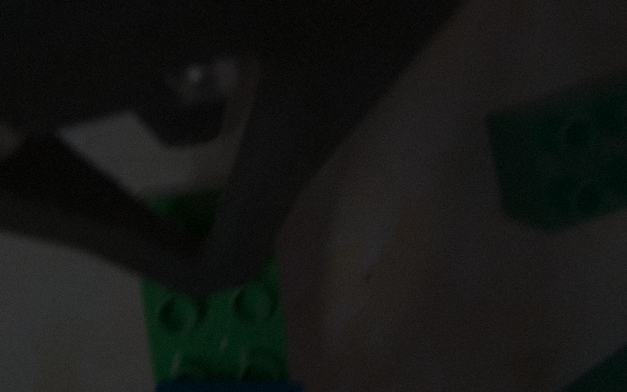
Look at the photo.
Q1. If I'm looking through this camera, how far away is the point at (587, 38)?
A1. About 15.0 cm.

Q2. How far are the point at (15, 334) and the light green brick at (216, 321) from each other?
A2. About 7.5 cm.

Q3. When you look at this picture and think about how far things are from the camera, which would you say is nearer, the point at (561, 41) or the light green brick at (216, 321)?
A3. The light green brick at (216, 321).

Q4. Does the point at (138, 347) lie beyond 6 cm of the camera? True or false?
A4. True.

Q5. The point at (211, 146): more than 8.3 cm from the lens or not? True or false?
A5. True.

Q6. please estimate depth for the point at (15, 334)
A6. About 12.2 cm.

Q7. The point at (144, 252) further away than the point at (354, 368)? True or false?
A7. False.

